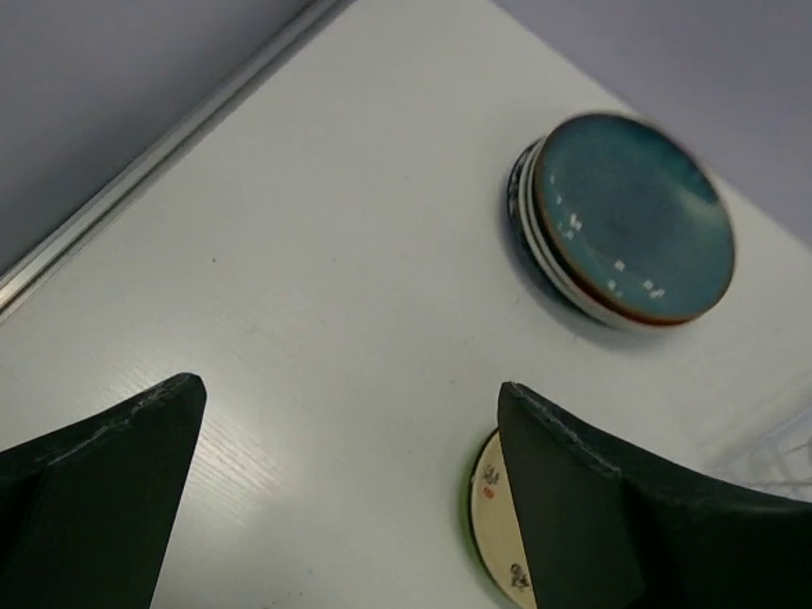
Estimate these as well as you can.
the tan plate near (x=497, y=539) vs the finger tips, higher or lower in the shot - lower
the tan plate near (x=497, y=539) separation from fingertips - 30.2 cm
